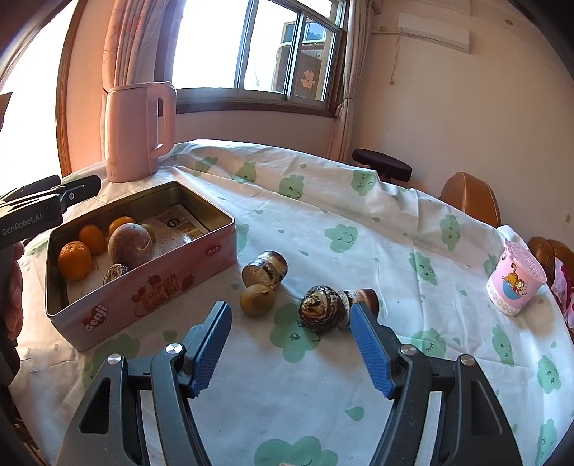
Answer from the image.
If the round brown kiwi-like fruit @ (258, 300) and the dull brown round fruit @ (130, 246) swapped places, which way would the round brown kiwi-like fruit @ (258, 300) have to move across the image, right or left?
Left.
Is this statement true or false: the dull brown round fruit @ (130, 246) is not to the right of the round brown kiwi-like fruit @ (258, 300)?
True.
